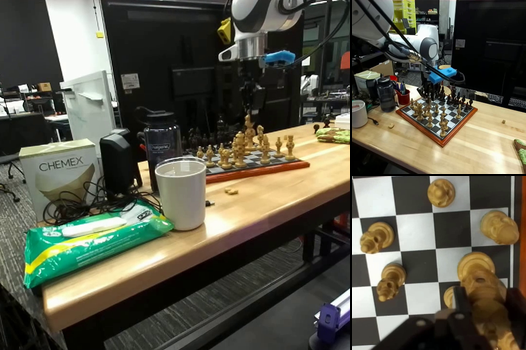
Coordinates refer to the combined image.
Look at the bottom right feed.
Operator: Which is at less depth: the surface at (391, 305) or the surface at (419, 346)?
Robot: the surface at (419, 346)
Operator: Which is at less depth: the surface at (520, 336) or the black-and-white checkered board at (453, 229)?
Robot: the surface at (520, 336)
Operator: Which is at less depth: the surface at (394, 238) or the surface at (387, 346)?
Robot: the surface at (387, 346)
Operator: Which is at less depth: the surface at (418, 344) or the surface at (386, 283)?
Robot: the surface at (418, 344)
